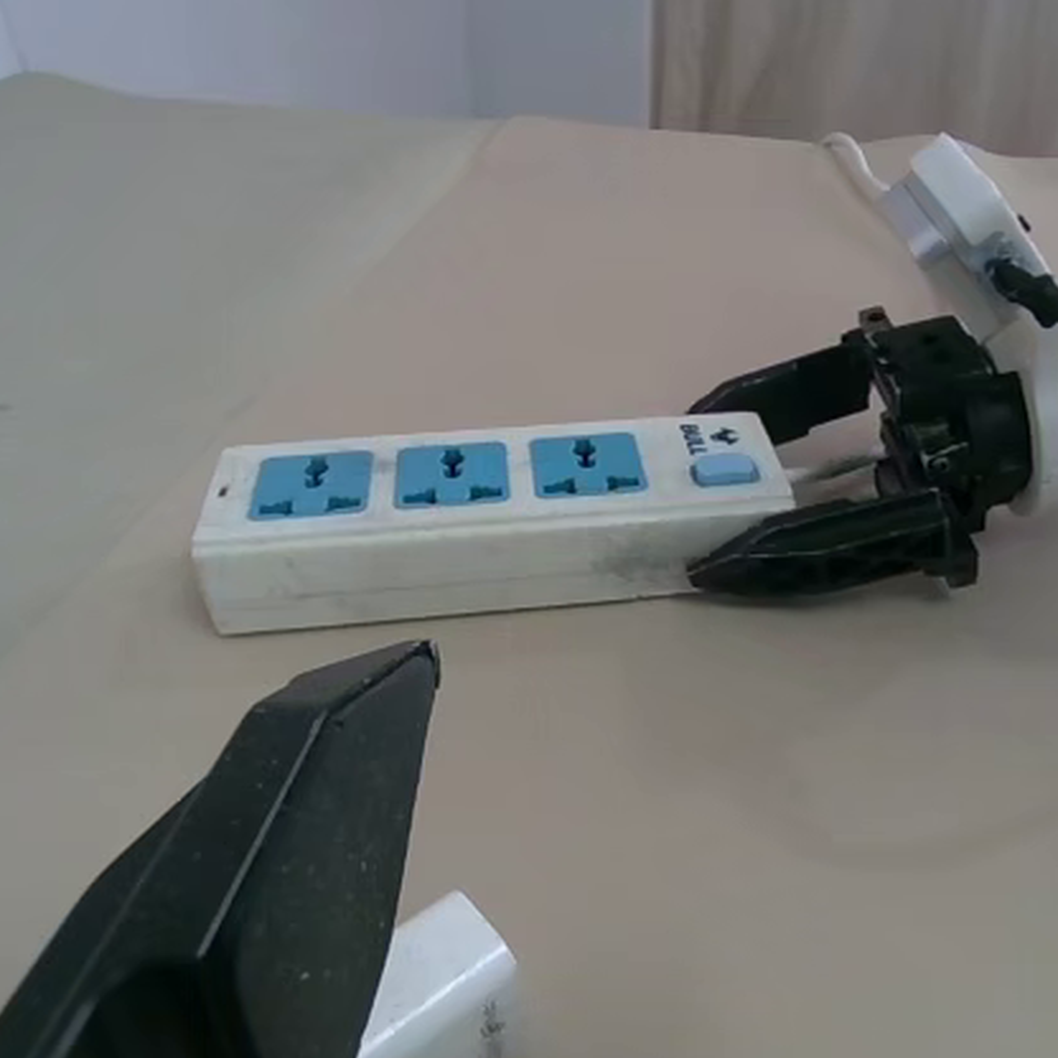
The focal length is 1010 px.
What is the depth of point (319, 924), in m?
0.07
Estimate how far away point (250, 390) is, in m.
0.41
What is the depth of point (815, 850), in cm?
24.2
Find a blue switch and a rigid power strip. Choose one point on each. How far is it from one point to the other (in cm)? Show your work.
Blue switch: at (715, 469), depth ≈ 31.2 cm
Rigid power strip: at (558, 515), depth ≈ 29.6 cm
Offset in the image plane ≈ 5.0 cm
Depth offset = 31.2 − 29.6 = 1.6 cm
Distance = √(offset in the image plane² + depth offset²) = √(5.0² + 1.6²) = 5.2 cm
